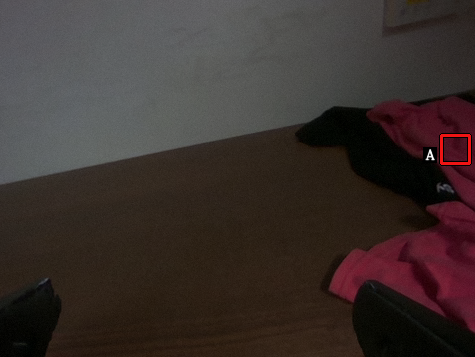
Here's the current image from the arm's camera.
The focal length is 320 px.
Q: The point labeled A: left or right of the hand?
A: right
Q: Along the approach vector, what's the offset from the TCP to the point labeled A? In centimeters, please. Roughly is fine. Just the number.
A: 29
